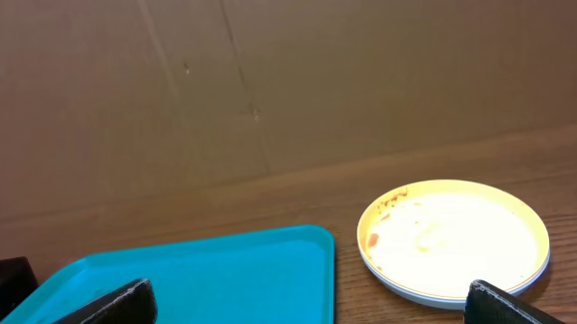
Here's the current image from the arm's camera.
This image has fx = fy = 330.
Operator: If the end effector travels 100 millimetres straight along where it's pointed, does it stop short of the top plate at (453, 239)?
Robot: Yes.
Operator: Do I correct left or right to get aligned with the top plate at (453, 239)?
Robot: right
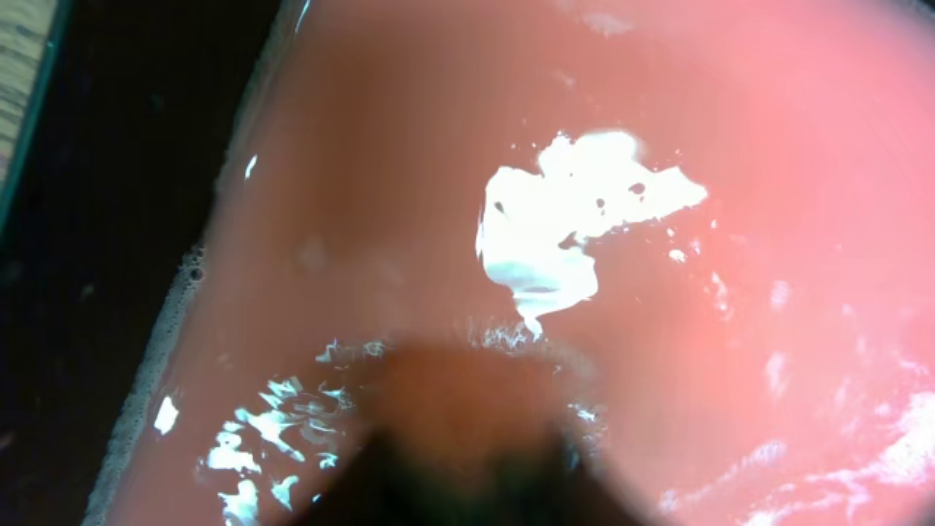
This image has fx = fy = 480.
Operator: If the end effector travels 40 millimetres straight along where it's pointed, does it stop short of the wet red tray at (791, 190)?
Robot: No.
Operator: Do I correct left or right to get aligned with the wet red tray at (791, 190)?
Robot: right
